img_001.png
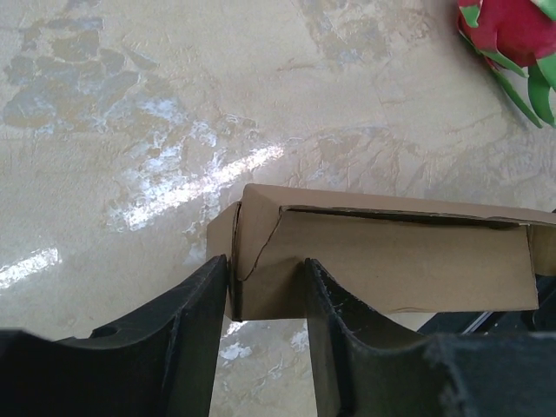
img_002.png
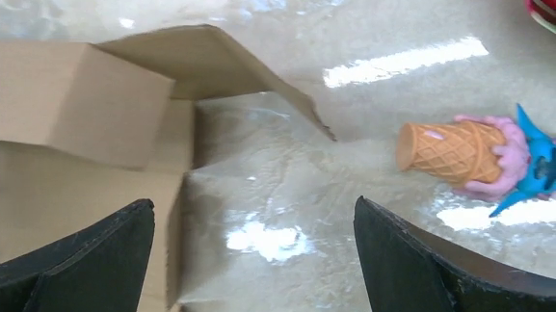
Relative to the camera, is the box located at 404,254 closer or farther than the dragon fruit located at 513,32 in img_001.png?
closer

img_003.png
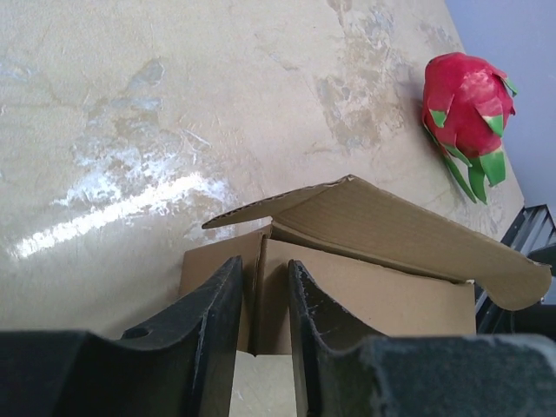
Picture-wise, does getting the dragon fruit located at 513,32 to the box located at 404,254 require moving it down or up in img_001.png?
down

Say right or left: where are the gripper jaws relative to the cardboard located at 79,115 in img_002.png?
right

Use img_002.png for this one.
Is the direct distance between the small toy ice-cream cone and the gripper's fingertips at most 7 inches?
yes

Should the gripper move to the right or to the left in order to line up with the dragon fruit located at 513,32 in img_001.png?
right

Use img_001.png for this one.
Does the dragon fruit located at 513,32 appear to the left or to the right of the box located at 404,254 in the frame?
right

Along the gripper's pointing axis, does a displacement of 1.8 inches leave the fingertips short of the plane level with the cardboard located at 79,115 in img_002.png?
no

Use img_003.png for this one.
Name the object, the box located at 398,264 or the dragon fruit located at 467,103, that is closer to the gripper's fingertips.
box

